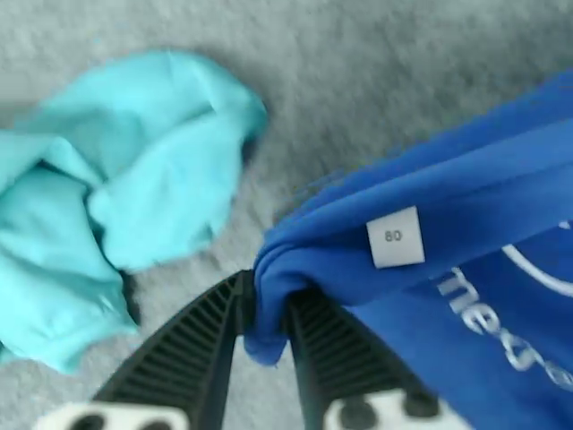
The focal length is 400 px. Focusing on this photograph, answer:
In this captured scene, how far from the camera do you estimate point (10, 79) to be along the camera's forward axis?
0.235 m

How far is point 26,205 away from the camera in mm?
180

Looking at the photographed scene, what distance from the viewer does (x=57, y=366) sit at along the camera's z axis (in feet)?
0.676

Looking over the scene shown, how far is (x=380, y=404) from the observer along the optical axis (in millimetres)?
77

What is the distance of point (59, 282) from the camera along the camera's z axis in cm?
18.5

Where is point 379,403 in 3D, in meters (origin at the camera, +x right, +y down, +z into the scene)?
(0.018, 0.036, 0.077)

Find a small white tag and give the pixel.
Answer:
(395, 237)

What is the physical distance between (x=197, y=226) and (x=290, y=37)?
10.5 cm

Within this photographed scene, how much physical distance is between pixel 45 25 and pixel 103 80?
59 millimetres

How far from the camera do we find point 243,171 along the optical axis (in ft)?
0.687

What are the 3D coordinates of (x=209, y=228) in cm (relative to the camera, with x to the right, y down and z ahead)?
(-3.8, 0.6, 20.2)

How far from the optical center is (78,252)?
0.611 ft

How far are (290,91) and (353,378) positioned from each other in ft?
0.501

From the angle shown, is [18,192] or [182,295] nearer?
[18,192]

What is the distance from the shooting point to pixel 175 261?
217 millimetres

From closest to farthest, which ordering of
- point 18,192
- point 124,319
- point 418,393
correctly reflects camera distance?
point 418,393
point 18,192
point 124,319

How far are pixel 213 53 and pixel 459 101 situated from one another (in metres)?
0.125

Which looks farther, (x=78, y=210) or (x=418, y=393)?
(x=78, y=210)
